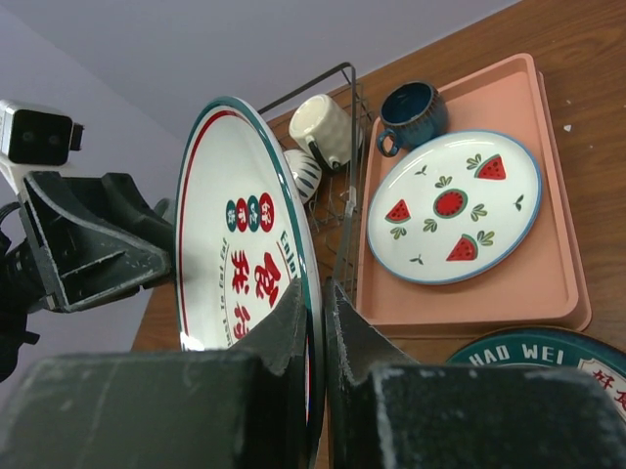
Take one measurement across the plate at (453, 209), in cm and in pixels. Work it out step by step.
True size ~ 20.3 cm
Opposite edges: (371, 249), (537, 166)
Size in the image = sqrt((537 - 371)**2 + (249 - 166)**2) = 186 px
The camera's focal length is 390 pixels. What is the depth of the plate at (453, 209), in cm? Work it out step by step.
Distance = focal length * true size / size in the image = 390 * 20.3 / 186 = 42.6 cm
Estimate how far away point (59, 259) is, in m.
0.26
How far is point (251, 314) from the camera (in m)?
0.21
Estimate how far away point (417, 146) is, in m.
0.51
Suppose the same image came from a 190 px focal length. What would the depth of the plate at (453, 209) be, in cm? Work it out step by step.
Distance = focal length * true size / size in the image = 190 * 20.3 / 186 = 20.7 cm
